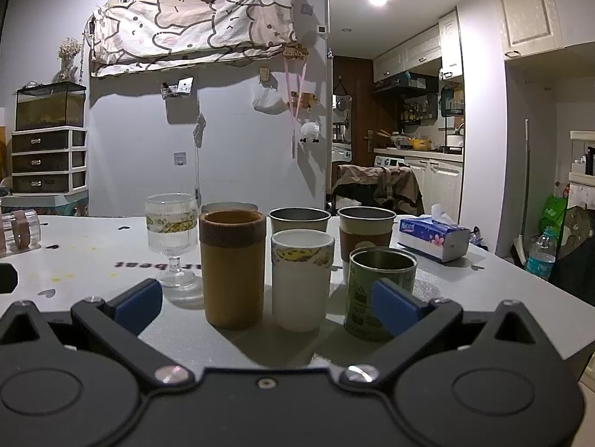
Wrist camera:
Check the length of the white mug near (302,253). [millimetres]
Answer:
110mm
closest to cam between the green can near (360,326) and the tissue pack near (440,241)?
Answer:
the green can
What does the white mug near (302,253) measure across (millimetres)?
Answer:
57mm
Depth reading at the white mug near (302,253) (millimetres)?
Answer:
296mm
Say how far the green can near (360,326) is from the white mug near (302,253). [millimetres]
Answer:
103mm
